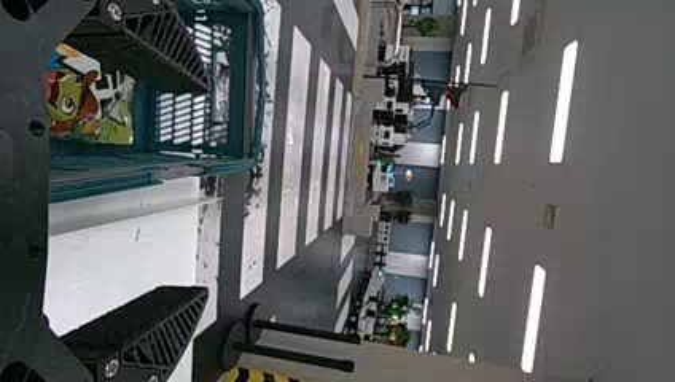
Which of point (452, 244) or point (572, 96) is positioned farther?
point (452, 244)

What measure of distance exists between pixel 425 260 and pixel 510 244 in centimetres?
934.1

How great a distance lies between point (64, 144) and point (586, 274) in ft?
11.73

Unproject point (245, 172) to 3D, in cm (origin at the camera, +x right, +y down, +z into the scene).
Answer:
(-64.5, -11.8, 243.0)

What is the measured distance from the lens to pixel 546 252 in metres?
3.72

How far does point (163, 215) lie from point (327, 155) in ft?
13.78

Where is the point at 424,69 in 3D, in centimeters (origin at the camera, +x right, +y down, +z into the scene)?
(345.6, -480.8, 1375.8)

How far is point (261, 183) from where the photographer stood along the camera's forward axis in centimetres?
270.0

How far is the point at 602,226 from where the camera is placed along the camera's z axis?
2.75 metres

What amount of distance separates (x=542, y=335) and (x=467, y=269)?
13.171ft

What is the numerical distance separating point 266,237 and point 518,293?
11.279 ft

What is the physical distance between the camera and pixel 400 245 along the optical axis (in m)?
14.25

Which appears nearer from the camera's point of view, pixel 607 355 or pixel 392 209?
pixel 607 355

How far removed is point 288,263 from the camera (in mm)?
3595

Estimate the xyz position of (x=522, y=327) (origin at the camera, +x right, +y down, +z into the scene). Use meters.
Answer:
(2.231, 1.662, 4.126)

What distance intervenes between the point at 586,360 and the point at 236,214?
2994 mm

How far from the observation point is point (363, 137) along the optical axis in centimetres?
738.8

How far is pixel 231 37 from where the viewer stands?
1.402 ft

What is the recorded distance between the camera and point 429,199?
13896 mm

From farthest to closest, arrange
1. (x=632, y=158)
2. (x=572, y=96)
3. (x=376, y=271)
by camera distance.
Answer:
(x=376, y=271) → (x=572, y=96) → (x=632, y=158)

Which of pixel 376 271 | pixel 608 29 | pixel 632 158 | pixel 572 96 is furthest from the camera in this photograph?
pixel 376 271

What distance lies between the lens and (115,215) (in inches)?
16.37
